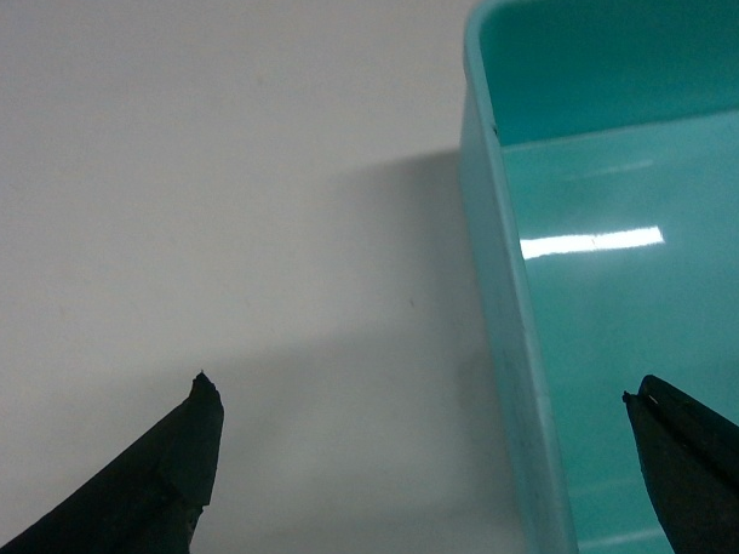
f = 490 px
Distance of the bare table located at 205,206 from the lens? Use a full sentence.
The depth of the bare table located at 205,206 is 22.7 cm.

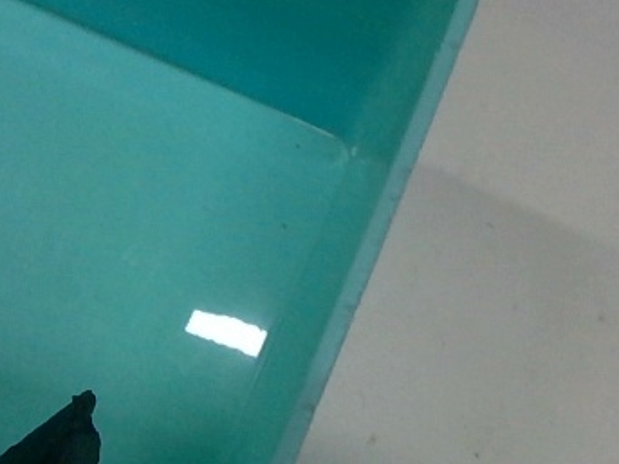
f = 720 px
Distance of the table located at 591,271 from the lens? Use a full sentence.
The depth of the table located at 591,271 is 23.7 cm.

